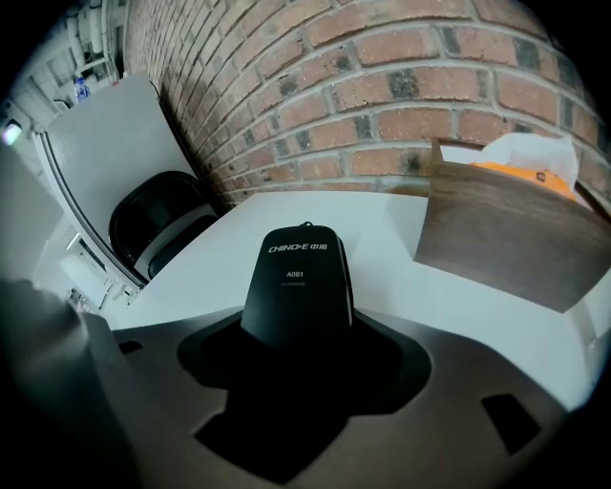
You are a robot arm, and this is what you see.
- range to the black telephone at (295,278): 9.1 cm
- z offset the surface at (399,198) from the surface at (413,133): 6.1 cm
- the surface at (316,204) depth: 28.3 cm
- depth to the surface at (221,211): 63.6 cm
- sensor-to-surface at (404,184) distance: 21.2 cm
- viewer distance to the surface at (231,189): 59.5 cm
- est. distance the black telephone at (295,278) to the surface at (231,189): 64.7 cm
